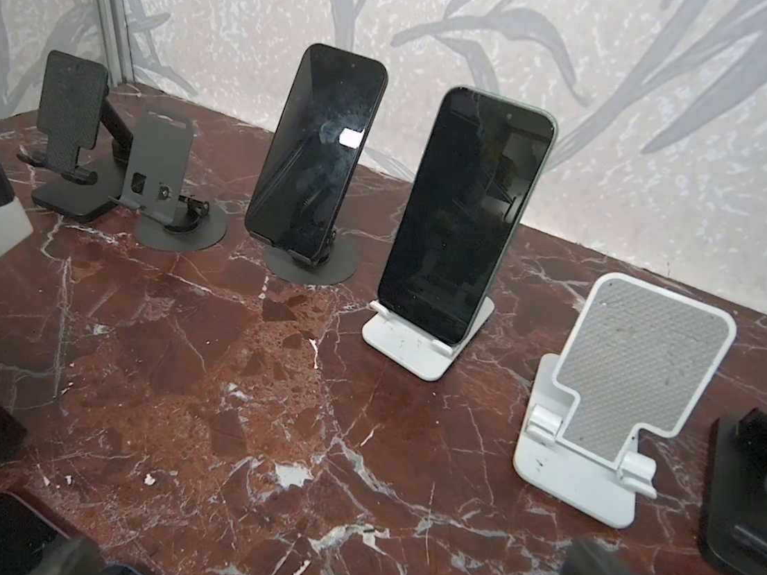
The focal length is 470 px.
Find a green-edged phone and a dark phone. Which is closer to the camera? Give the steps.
Green-edged phone: at (461, 211), depth ~ 29.7 cm
Dark phone: at (317, 155), depth ~ 36.0 cm
Comparison: 29.7 < 36.0
Closer: green-edged phone
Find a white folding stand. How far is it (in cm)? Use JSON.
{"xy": [411, 342], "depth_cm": 34.0}
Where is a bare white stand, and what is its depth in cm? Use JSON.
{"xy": [626, 392], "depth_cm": 25.5}
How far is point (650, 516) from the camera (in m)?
0.271
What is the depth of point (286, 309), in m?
0.370
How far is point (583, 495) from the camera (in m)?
0.268
